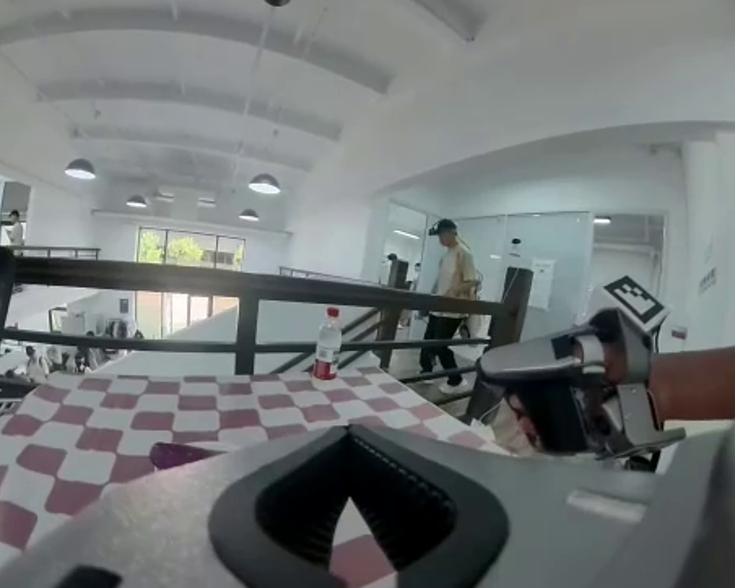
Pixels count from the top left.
Can you tell if the point at (122, 406) is closer to the camera than the point at (470, 406)? (Y/N) -> Y
How far into the scene is the point at (363, 148), counting from the camera? -> ~3.56 m
Length of the straight line joining the point at (470, 406) and the point at (122, 406)? -> ~1.86 m
Depth of the point at (374, 91) from the viewer? -> ~3.08 m
